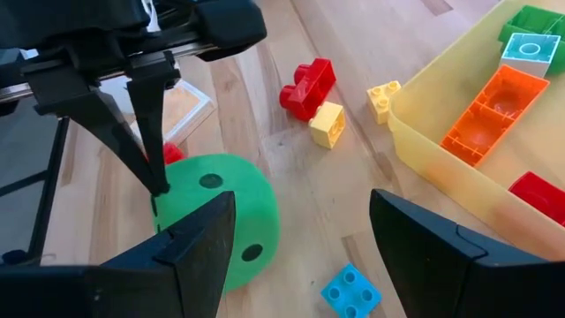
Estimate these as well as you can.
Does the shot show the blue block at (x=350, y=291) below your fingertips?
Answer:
Yes.
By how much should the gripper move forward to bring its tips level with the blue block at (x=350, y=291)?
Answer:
2.5 in or so.
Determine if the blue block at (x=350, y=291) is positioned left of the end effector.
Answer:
No
